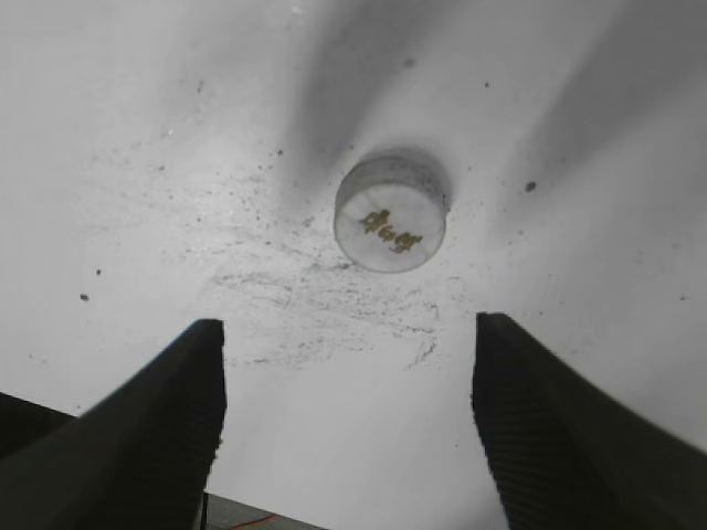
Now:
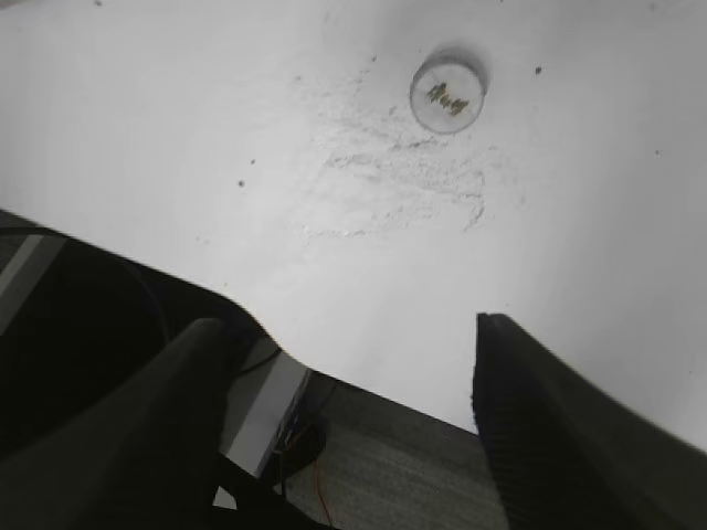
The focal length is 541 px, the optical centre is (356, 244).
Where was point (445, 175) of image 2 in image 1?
[385, 304]
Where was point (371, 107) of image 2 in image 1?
[277, 216]
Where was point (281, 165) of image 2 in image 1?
[142, 277]
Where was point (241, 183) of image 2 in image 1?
[84, 297]
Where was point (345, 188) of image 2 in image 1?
[240, 310]
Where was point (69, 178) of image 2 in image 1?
out of view
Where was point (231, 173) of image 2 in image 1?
[66, 283]
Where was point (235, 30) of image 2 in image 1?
[45, 91]
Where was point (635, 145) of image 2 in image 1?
[652, 290]
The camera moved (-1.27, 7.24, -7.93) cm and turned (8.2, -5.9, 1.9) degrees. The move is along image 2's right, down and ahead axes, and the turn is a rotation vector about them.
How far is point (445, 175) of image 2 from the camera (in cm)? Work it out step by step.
Match in image 1: (385, 304)
Lens distortion: small
Corrected for the turn = (385, 304) rotated by (-8.2, 5.9, -1.9) degrees = (446, 383)
Shift in y = 383 − 175 = 208 px
Pixels from centre = 383 − 244 = 139 px
Depth = (focal length × move down − pixels from centre × move ahead) ÷ shift = (541 × 7.24 − 139 × (-7.93)) ÷ 208 = (3916.84 − (-1102.27)) ÷ 208 = 5019.11 ÷ 208 = 24.1 cm
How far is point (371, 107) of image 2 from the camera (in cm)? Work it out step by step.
Match in image 1: (277, 216)
Lens distortion: small
Corrected for the turn = (277, 216) rotated by (-8.2, 5.9, -1.9) degrees = (334, 295)
Shift in y = 295 − 107 = 188 px
Pixels from centre = 295 − 244 = 51 px
Depth = (focal length × move down − pixels from centre × move ahead) ÷ shift = (541 × 7.24 − 51 × (-7.93)) ÷ 188 = (3916.84 − (-404.43)) ÷ 188 = 4321.27 ÷ 188 = 23.0 cm
